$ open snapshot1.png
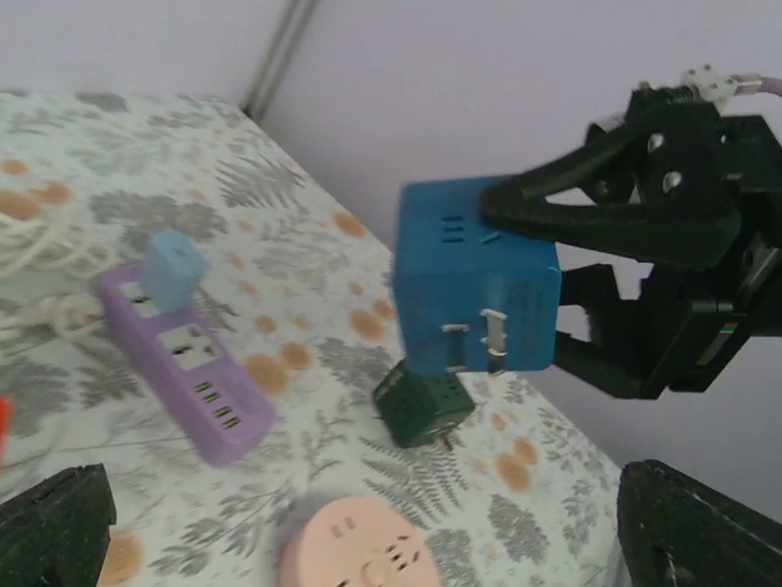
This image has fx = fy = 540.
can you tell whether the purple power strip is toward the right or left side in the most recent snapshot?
left
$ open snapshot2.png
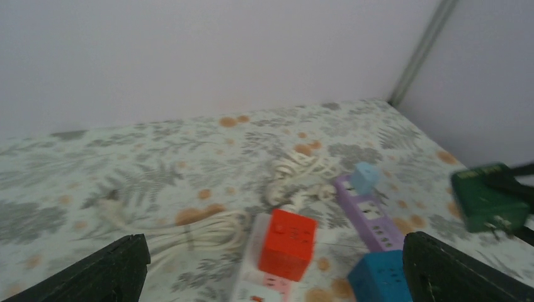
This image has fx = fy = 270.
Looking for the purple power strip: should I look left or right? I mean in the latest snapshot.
right
